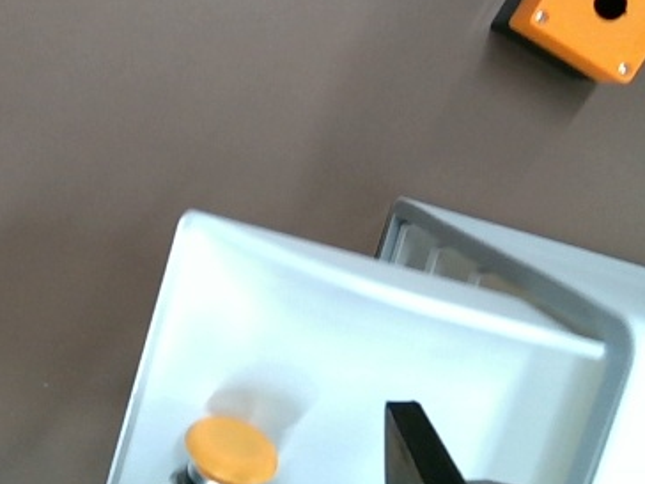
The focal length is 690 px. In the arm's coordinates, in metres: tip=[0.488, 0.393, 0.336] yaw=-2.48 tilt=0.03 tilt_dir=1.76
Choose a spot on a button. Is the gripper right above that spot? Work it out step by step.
Button: at (227, 460)
Spot straight below the gripper: (202, 267)
Gap right in the picture ≈ 0.009 m
Gap up in the picture ≈ -0.068 m
Picture right, in the arm's axes = (cos(yaw), sin(yaw)) = (cos(-2.48), sin(-2.48)) = (-0.789, -0.614)
Picture up, in the arm's axes = (-sin(yaw), cos(yaw)) = (0.614, -0.789)
Move = gap right × picture right + gap up × picture up = 0.009 × (-0.789, -0.614) + (-0.068) × (0.614, -0.789) = (-0.049, 0.048) m
Target = tip + move = (0.488, 0.393) + (-0.049, 0.048) = (0.439, 0.441) m
Length of the move = √((-0.049)² + 0.048²) = 0.069 m
Lined up (within 0.02 m)? 0.069 ≥ 0.02, so no
